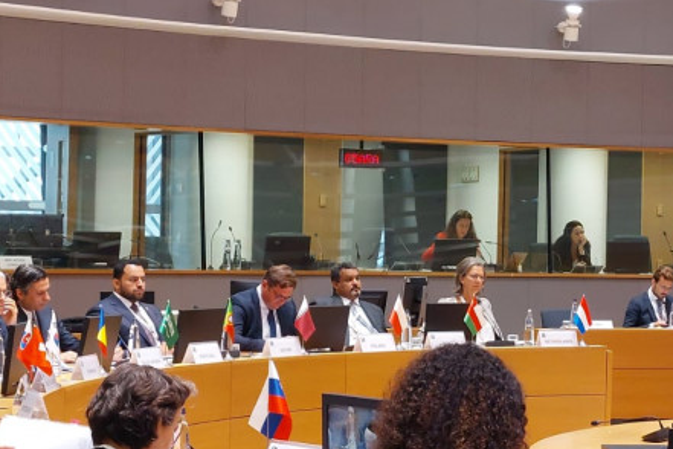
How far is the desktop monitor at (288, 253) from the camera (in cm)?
1207.8
